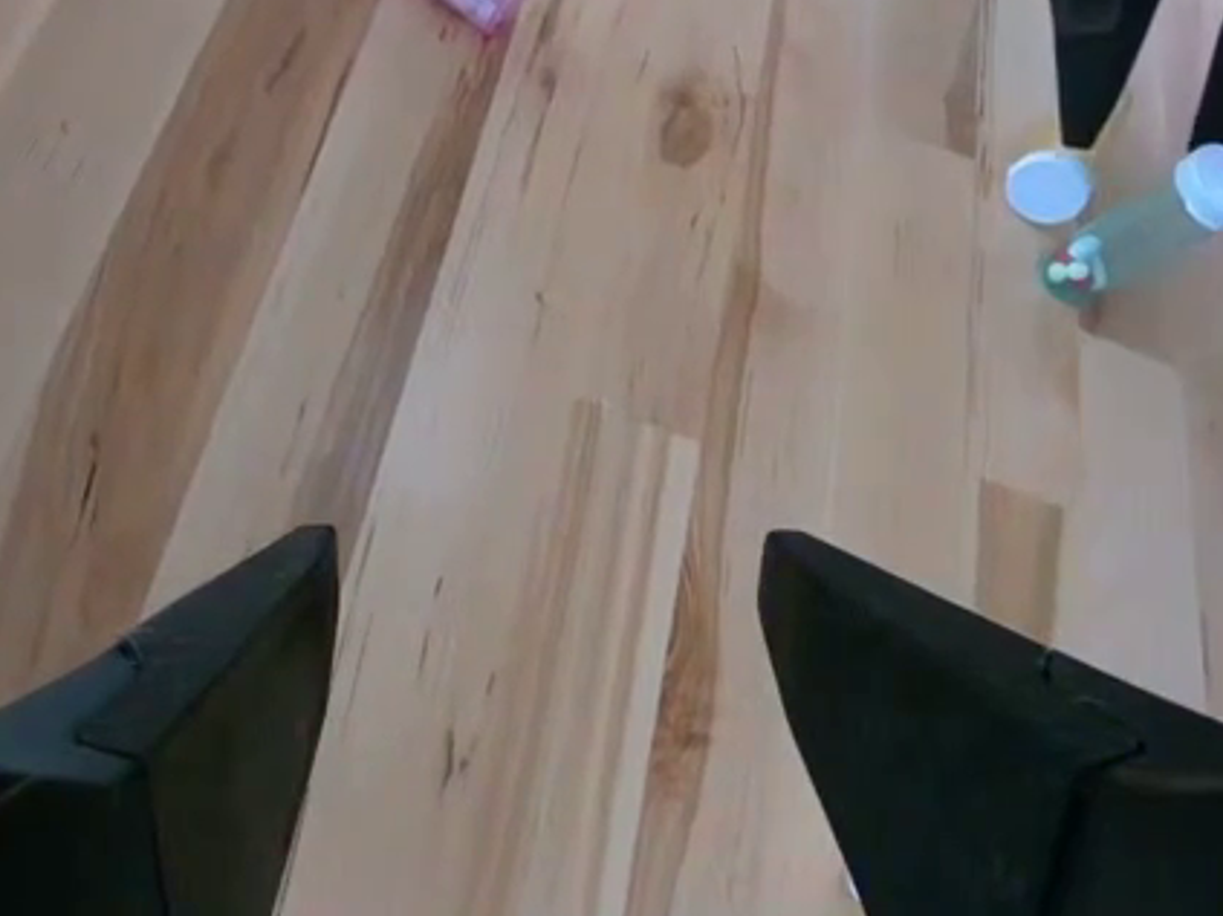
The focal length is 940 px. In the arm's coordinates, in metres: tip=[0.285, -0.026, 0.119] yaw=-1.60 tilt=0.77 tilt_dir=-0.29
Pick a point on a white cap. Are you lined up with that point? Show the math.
White cap: pixel (1218, 183)
Spot straight below the gripper: (395, 690)
Offset right in the picture ~ 0.236 m
Offset up in the picture ~ 0.145 m
Picture right, in the arm's axes = (cos(yaw), sin(yaw)) = (cos(-1.60), sin(-1.60)) = (-0.029, -1.000)
Picture up, in the arm's axes = (-sin(yaw), cos(yaw)) = (1.000, -0.029)
Move = offset right * picture right + offset up * picture up = 0.236 * (-0.029, -1.000) + 0.145 * (1.000, -0.029) = (0.138, -0.240) m
Target = tip + move = (0.285, -0.026) + (0.138, -0.240) = (0.423, -0.266) m
Length of the move = sqrt(0.138**2 + (-0.240)**2) = 0.277 m
Lined up (within 0.02 m)? 0.277 >= 0.02, so no
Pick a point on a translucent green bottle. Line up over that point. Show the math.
Translucent green bottle: pixel (1134, 241)
Spot straight below the gripper: (395, 690)
Offset right in the picture ~ 0.238 m
Offset up in the picture ~ 0.145 m
Picture right, in the arm's axes = (cos(yaw), sin(yaw)) = (cos(-1.60), sin(-1.60)) = (-0.029, -1.000)
Picture up, in the arm's axes = (-sin(yaw), cos(yaw)) = (1.000, -0.029)
Move = offset right * picture right + offset up * picture up = 0.238 * (-0.029, -1.000) + 0.145 * (1.000, -0.029) = (0.138, -0.242) m
Target = tip + move = (0.285, -0.026) + (0.138, -0.242) = (0.423, -0.268) m
Length of the move = sqrt(0.138**2 + (-0.242)**2) = 0.279 m
Lined up to begin with (within 0.02 m)? 0.279 >= 0.02, so no
